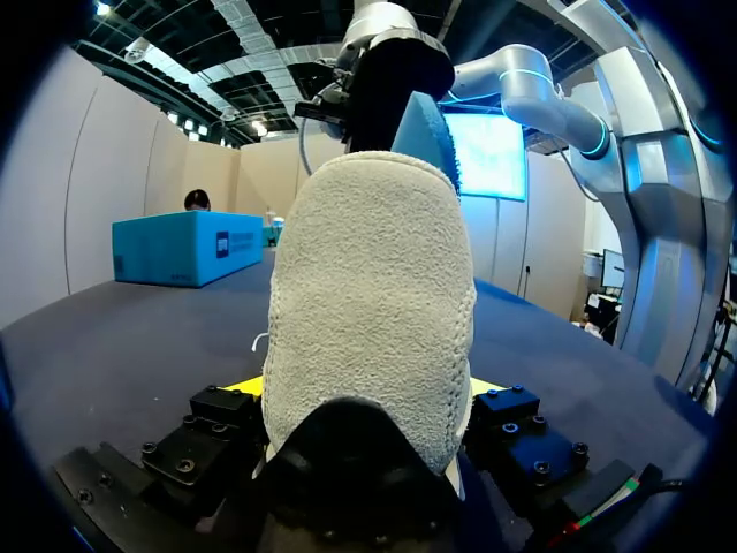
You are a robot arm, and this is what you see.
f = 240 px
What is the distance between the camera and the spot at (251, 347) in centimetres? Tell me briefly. Roughly 20 centimeters from the viewpoint.
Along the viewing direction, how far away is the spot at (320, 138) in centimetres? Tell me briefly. About 219 centimeters from the camera.
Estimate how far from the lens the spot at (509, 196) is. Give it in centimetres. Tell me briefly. I'd say 138 centimeters.
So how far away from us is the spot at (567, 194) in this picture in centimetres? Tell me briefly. 184 centimeters from the camera.
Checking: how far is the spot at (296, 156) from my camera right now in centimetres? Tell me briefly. Close to 227 centimeters.
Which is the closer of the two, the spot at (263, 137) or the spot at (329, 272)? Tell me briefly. the spot at (329, 272)
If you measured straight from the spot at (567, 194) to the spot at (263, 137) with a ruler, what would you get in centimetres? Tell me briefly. My estimate is 612 centimeters.
